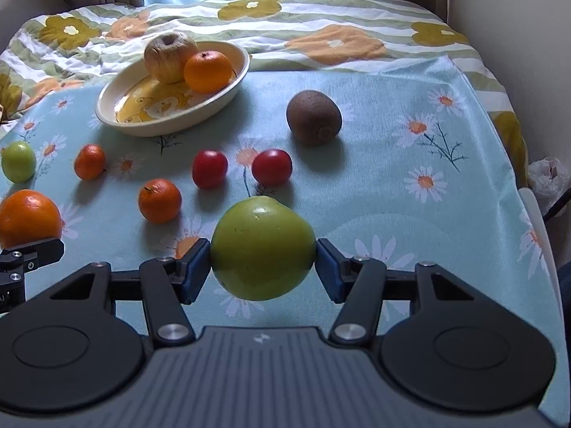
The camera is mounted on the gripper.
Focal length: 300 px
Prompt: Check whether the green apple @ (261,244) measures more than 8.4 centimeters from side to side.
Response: Nope

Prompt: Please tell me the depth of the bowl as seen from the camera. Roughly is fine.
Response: About 35 centimeters

